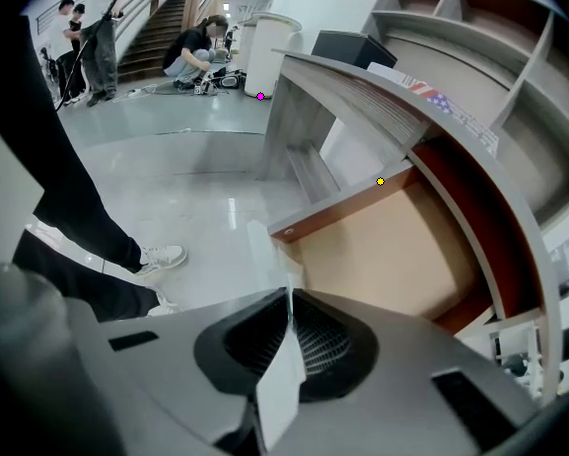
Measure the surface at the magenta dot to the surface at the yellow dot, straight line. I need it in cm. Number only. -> 151.5
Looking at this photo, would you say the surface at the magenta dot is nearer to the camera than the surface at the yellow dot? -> nope
